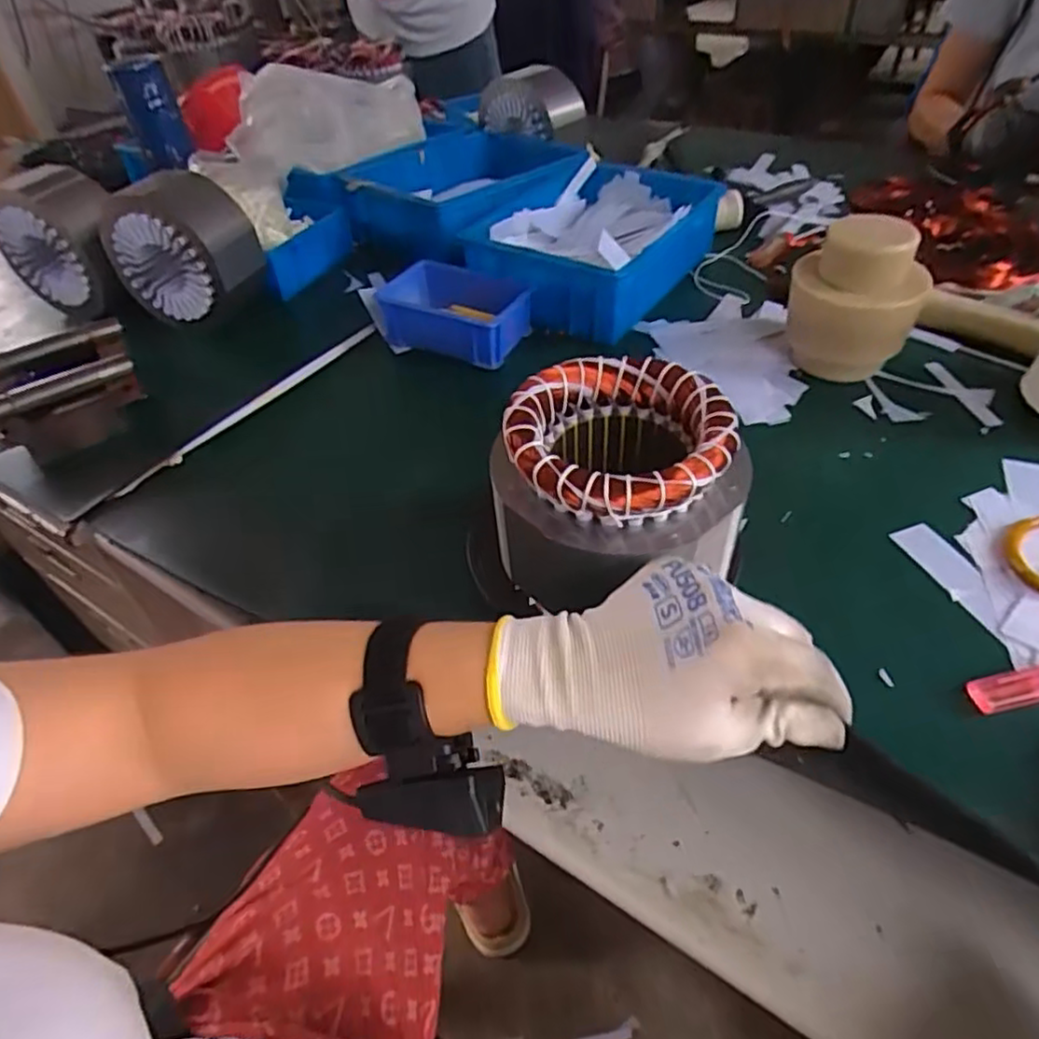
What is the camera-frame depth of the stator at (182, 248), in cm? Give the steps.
Opposite edges: (143, 179), (216, 314)
Actual size parallel to the image plane ≈ 16.6 cm
Apparent size = sqrt((216 - 143)^2 + (314 - 179)^2) = 153 px
Focal length ≈ 680 px
Distance = focal length * actual size / apparent size = 680 * 16.6 / 153 = 73.8 cm
